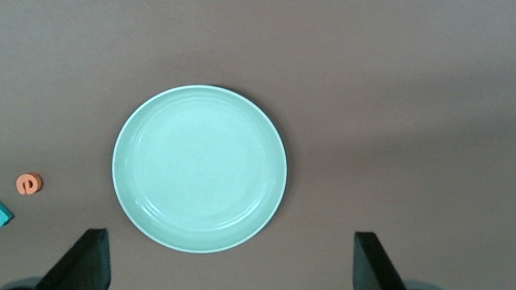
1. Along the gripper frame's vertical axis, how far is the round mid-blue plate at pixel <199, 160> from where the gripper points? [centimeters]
Go 6.2 centimeters down.
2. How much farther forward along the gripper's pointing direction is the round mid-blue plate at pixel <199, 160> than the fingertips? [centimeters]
Roughly 32.5 centimeters ahead of the tips.
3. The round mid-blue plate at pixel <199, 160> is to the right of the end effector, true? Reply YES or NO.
NO
